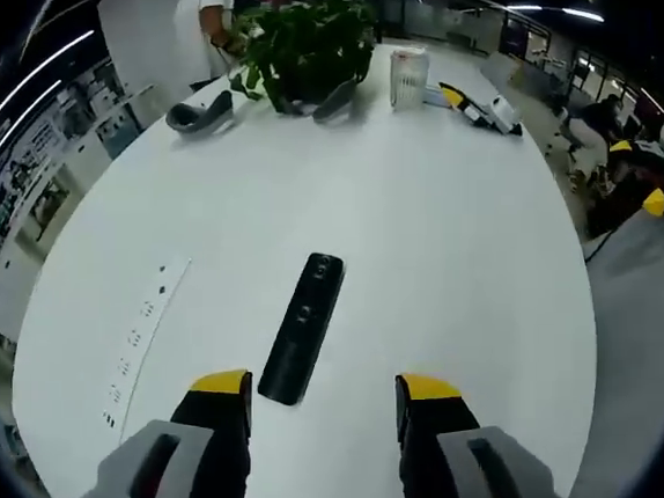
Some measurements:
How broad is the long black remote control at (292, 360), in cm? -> Probably around 4.1 cm.
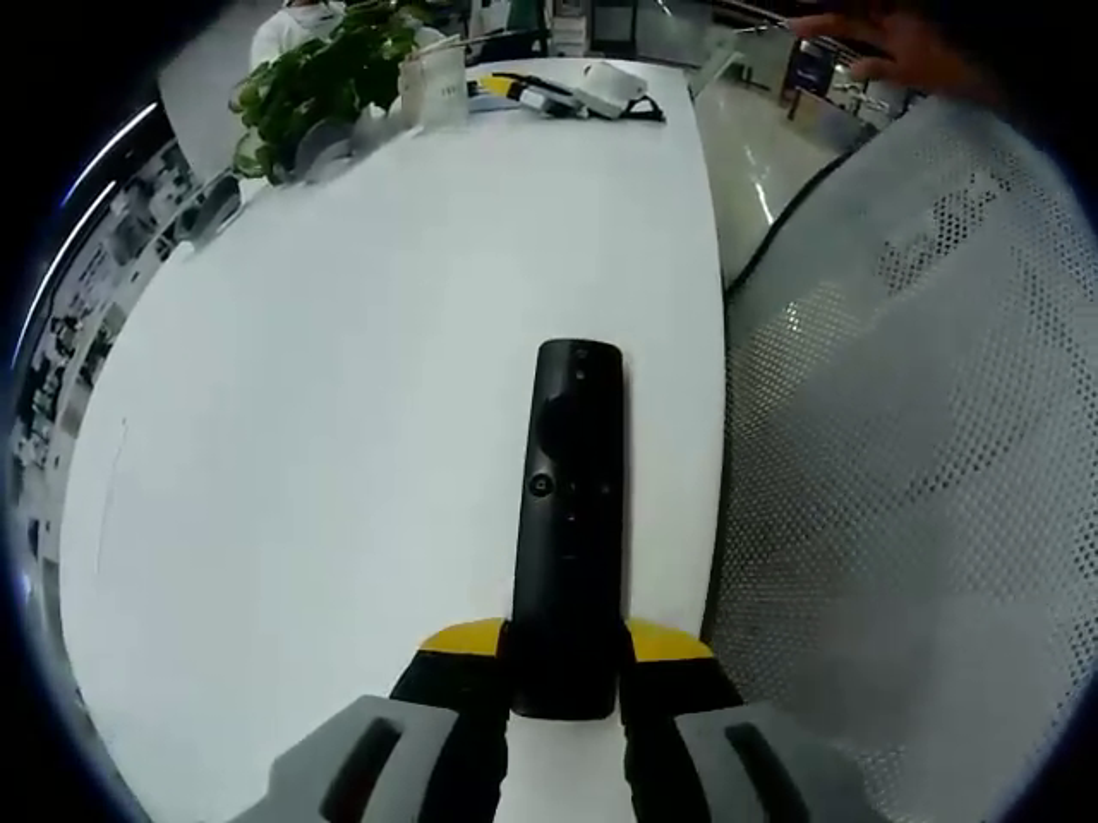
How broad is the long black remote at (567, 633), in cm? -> Probably around 3.4 cm.
